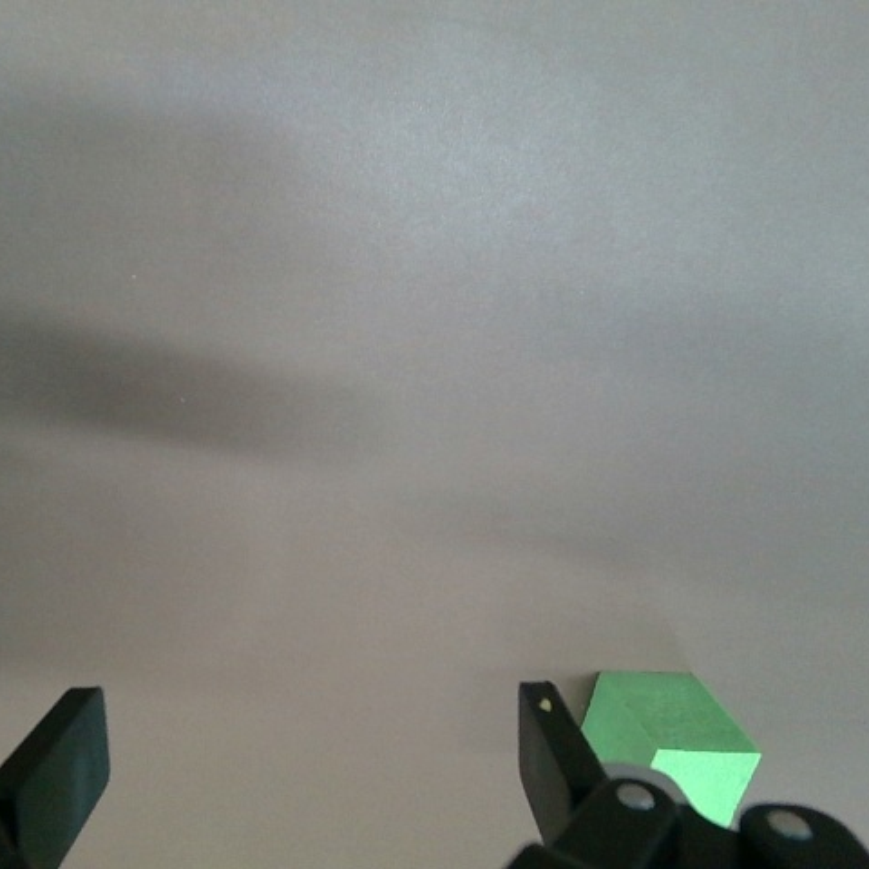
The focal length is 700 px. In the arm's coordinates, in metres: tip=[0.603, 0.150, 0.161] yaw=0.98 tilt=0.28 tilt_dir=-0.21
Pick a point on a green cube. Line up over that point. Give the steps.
Green cube: pixel (659, 723)
Spot straight below the gripper: (293, 437)
Gap right in the image ~ 0.180 m
Gap up in the image ~ -0.155 m
Image right, in the arm's axes = (cos(yaw), sin(yaw)) = (cos(0.98), sin(0.98)) = (0.557, 0.830)
Image up, in the arm's axes = (-sin(yaw), cos(yaw)) = (-0.830, 0.557)
Move = gap right * image right + gap up * image up = 0.180 * (0.557, 0.830) + (-0.155) * (-0.830, 0.557) = (0.229, 0.063) m
Goal = tip + move = (0.603, 0.150) + (0.229, 0.063) = (0.832, 0.213) m
Distance to move = sqrt(0.229**2 + 0.063**2) = 0.238 m
Lined up before the move (within 0.02 m)? 0.238 >= 0.02, so no
